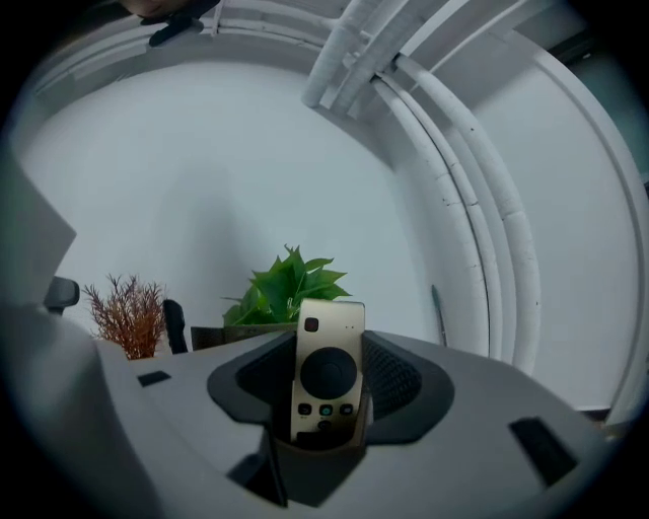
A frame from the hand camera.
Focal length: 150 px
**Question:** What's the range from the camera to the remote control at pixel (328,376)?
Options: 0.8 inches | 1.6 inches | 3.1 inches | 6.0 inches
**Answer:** 3.1 inches

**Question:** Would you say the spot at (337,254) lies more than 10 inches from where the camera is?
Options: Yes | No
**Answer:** Yes

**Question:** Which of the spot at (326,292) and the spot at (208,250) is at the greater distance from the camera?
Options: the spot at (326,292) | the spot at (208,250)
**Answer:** the spot at (208,250)

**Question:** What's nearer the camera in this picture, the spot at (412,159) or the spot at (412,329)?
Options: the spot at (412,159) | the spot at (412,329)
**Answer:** the spot at (412,329)

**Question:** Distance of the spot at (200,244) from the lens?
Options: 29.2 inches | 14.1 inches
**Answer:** 14.1 inches

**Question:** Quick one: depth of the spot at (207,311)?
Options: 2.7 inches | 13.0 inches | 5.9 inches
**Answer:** 13.0 inches

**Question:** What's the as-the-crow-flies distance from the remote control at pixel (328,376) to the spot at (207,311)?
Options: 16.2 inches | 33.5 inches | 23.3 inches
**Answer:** 16.2 inches

